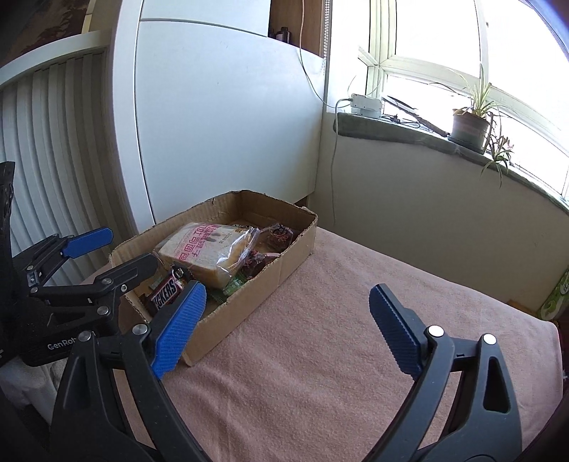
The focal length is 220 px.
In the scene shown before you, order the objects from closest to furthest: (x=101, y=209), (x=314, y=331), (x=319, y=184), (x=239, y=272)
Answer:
(x=314, y=331) → (x=239, y=272) → (x=101, y=209) → (x=319, y=184)

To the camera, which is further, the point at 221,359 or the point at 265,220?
the point at 265,220

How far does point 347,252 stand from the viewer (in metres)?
0.34

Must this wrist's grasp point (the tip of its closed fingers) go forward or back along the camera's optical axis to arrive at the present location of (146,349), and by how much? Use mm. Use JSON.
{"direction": "back", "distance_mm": 69}

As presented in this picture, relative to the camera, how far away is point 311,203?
0.87 m

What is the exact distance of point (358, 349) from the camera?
202 mm

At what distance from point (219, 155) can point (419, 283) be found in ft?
1.45

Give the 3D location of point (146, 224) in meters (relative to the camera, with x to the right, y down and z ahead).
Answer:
(-0.246, -0.001, 0.334)

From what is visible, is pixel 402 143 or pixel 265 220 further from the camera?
pixel 402 143

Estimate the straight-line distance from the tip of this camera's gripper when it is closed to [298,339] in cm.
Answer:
12.2

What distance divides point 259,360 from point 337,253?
0.677ft

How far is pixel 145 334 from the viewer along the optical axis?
64 millimetres

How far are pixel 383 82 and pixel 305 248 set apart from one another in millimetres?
1345

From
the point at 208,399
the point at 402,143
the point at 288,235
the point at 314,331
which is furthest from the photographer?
the point at 402,143

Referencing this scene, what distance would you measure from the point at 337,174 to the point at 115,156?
0.68 metres

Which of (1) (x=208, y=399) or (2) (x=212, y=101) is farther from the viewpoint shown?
(2) (x=212, y=101)

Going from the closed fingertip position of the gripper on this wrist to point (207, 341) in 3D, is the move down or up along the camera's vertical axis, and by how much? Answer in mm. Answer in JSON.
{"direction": "down", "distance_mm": 72}

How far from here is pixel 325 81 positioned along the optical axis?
2.088 ft

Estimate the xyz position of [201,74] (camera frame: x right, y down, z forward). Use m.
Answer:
(-0.152, -0.275, 0.310)

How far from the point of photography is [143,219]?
1.073 ft

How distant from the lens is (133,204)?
300 millimetres

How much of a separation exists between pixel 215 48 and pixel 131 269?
40.9 cm

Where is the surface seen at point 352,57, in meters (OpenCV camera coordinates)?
(0.291, -0.721, 0.711)

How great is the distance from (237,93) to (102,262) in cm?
49.6

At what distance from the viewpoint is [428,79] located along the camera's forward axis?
88.5cm

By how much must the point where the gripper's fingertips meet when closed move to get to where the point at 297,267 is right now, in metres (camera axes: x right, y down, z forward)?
(0.016, 0.023, 0.178)

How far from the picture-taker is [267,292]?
25.0 centimetres
